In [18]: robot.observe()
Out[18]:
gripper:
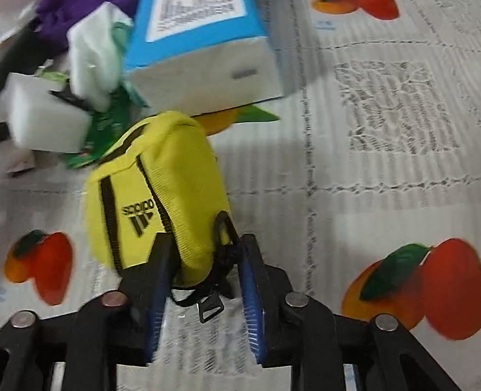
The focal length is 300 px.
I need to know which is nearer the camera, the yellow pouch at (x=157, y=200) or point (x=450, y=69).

the yellow pouch at (x=157, y=200)

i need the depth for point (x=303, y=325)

0.071 m

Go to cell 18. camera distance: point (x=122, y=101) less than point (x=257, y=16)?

no

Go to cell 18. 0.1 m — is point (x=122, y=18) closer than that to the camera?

no

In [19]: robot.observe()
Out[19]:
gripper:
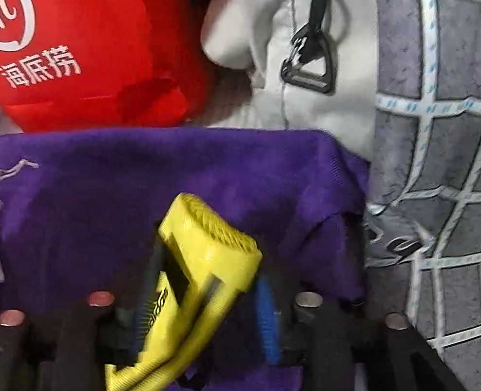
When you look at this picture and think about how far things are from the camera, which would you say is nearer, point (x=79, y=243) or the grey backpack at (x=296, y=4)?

the grey backpack at (x=296, y=4)

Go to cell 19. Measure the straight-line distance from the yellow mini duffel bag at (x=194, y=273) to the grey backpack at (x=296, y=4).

0.143 m

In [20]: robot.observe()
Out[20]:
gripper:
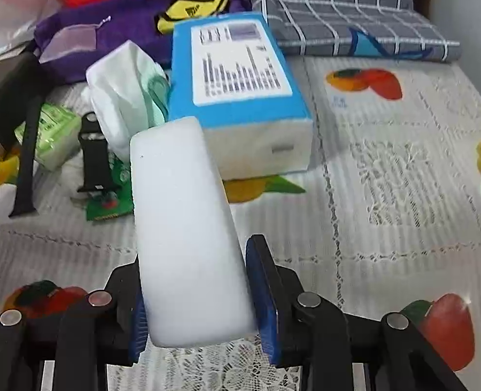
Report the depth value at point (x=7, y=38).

0.380 m

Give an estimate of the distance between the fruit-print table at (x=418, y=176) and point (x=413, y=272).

0.081 m

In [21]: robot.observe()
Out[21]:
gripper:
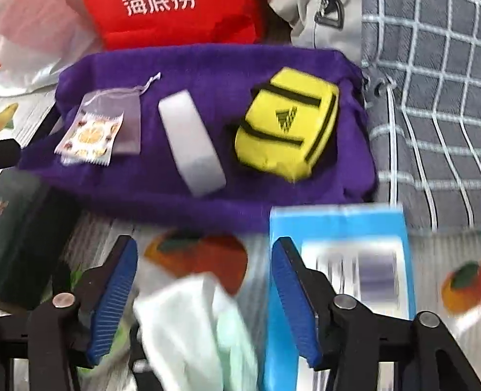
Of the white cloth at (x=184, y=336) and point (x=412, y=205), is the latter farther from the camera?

yes

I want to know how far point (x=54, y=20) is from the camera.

0.305 m

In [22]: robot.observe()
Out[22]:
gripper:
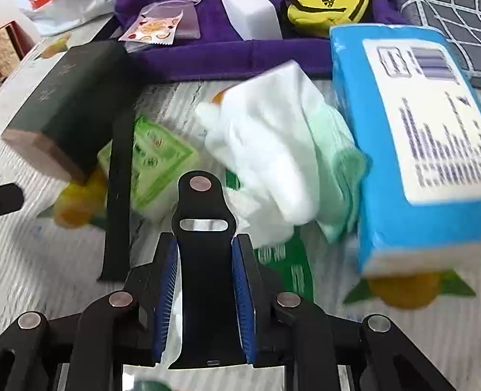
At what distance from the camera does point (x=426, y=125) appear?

0.129 m

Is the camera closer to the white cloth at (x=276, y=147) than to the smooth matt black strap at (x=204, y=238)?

no

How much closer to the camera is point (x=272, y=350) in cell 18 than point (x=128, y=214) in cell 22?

0.121 m

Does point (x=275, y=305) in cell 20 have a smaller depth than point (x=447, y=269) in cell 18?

yes

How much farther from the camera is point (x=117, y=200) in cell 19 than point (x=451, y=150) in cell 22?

0.091 m

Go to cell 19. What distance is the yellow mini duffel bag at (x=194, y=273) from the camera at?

0.098 m

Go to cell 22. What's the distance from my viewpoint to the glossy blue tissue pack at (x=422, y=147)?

0.125 m

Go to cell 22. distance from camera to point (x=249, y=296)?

0.086 m

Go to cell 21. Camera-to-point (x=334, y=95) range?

0.255 m

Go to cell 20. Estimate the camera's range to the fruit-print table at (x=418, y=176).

0.209 m

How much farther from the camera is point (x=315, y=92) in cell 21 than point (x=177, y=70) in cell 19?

0.065 m

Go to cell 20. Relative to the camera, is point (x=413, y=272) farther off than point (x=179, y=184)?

yes

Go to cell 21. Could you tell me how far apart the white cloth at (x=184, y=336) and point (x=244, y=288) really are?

0.073 m

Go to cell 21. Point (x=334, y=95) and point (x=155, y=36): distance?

0.245 m

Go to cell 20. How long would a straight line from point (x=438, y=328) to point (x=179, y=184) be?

0.179 m

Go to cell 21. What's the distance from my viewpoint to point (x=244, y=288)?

0.219 m

